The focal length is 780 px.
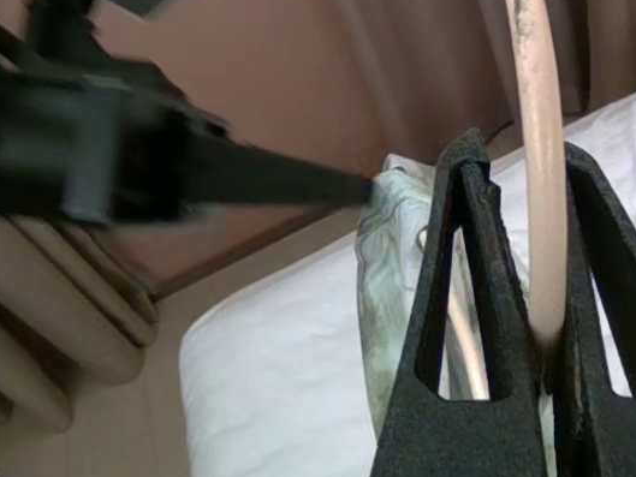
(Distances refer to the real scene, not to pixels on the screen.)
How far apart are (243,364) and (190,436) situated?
0.109 metres

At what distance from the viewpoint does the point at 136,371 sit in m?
2.002

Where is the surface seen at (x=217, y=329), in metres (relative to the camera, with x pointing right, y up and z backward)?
(-0.130, -0.122, -1.091)

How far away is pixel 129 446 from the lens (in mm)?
1874

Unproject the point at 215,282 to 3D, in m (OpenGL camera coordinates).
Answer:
(-0.253, -0.112, -2.091)

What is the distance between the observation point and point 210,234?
2.039m

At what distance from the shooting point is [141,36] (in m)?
1.656

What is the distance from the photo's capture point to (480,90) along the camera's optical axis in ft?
6.466

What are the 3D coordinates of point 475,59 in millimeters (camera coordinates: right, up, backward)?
(402, 458, -1917)

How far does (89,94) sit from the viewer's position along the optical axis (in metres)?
0.300

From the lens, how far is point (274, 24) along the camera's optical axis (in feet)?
5.719

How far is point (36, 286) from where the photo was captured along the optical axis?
1.848 metres

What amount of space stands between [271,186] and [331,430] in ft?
2.160

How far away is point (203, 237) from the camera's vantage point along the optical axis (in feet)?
6.688
